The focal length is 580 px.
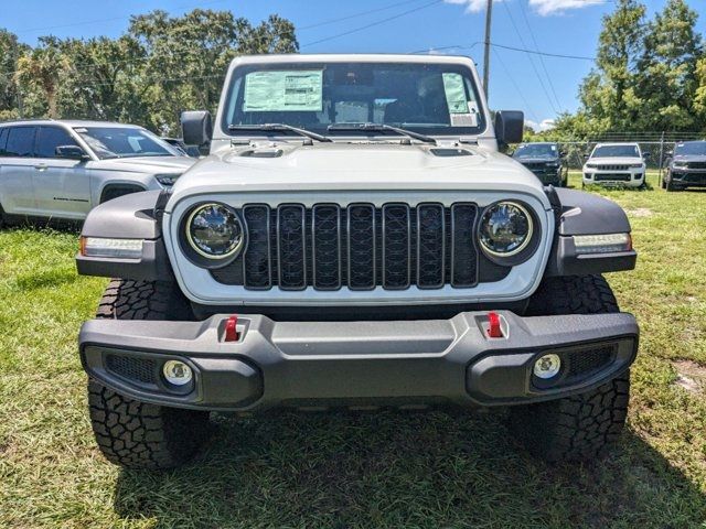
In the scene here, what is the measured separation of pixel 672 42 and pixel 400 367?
144ft

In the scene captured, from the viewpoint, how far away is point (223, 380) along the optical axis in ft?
6.06

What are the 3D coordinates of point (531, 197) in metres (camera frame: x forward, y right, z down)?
(2.07, 0.63, -0.24)

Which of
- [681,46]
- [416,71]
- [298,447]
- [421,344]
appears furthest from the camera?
[681,46]

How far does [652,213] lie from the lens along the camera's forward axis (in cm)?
1067

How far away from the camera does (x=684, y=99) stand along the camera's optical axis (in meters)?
36.5

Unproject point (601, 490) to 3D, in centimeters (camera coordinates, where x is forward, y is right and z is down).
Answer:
(238, 101, 92)

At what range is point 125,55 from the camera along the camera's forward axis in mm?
44188

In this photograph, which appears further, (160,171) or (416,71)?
(160,171)

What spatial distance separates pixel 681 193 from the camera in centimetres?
1517

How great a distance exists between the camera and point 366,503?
7.61ft

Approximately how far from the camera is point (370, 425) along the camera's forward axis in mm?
2891

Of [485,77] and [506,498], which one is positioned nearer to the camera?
[506,498]

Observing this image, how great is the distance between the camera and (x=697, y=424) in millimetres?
2857

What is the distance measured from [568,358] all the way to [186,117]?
253 centimetres

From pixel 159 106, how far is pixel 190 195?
164ft

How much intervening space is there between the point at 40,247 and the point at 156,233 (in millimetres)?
5599

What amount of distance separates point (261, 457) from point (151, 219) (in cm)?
117

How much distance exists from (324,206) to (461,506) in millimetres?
1299

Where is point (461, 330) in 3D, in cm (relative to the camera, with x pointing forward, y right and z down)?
(189, 35, 21)

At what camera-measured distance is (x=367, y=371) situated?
1.84 m

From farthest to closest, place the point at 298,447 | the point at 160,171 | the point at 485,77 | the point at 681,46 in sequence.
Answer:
the point at 681,46, the point at 485,77, the point at 160,171, the point at 298,447
